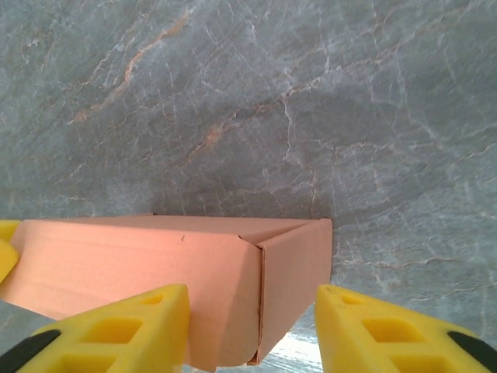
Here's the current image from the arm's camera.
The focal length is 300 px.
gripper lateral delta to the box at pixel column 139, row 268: Left by 4 centimetres
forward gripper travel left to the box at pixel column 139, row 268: 2 centimetres
